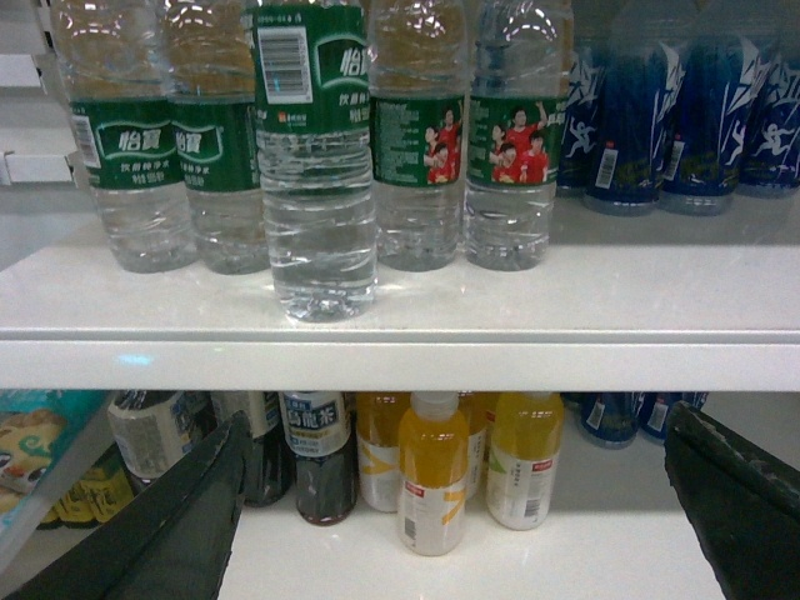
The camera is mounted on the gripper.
Question: What's the approach-axis offset to the bottle at (106, 46) from the fingertips? (in cm) Leave out the unit.
Answer: 25.2

Question: Could you work out how far sideways the hand needs to shift to line up with the bottle at (106, 46)? (in cm) Leave out the unit. Count left as positive.
Answer: 19.2

